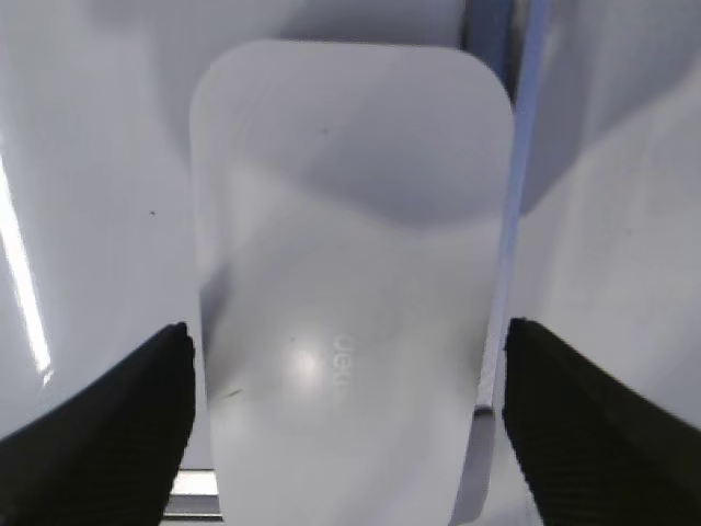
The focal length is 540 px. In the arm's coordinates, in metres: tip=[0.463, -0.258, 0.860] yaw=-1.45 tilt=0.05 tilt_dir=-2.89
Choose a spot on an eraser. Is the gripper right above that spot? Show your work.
Eraser: at (351, 274)
Going straight down, the gripper lands at: (348, 355)
Gap right in the image ≈ 0.001 m
Gap up in the image ≈ 0.022 m
Image right, in the arm's axes = (cos(yaw), sin(yaw)) = (cos(-1.45), sin(-1.45)) = (0.121, -0.993)
Image up, in the arm's axes = (-sin(yaw), cos(yaw)) = (0.993, 0.121)
Move = gap right · image right + gap up · image up = 0.001 · (0.121, -0.993) + 0.022 · (0.993, 0.121) = (0.022, 0.002) m
New position = tip + move = (0.463, -0.258) + (0.022, 0.002) = (0.485, -0.256) m
Length of the move = √(0.022² + 0.002²) = 0.022 m
Lined up (within 0.02 m)? 0.022 ≥ 0.02, so no
